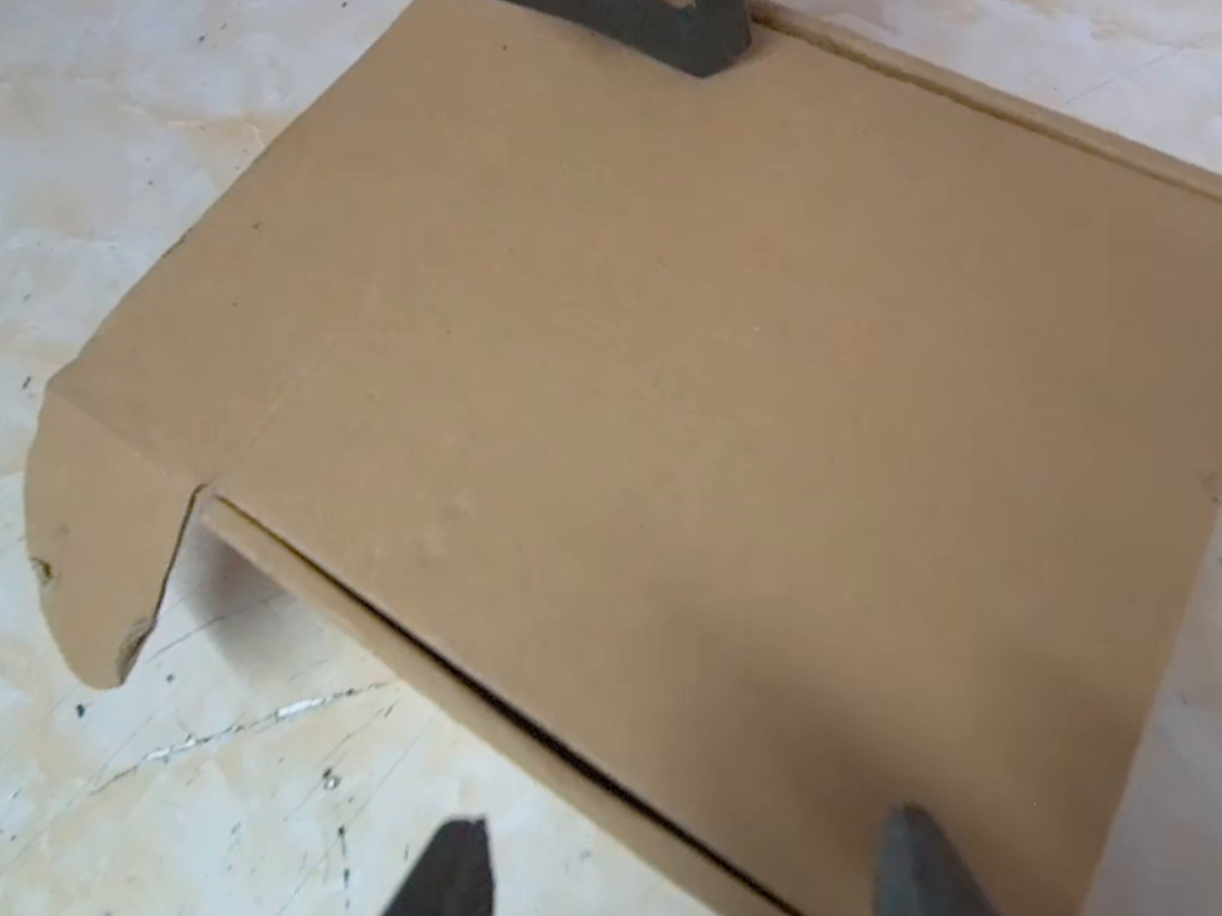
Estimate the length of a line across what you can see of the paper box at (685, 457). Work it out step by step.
Physical size ≈ 19.7 cm
Opposite edges: (163, 255), (1170, 646)
Apparent size = √((1170 - 163)² + (646 - 255)²) = 1080 px
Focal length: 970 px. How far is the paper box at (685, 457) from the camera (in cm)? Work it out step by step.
Depth = focal length · physical size / apparent size = 970 · 19.7 / 1080 = 17.7 cm
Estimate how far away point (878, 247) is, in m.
0.188
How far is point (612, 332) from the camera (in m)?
0.182
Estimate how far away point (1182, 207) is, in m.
0.189
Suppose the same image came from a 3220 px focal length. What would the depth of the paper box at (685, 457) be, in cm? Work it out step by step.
Depth = focal length · physical size / apparent size = 3220 · 19.7 / 1080 = 58.7 cm
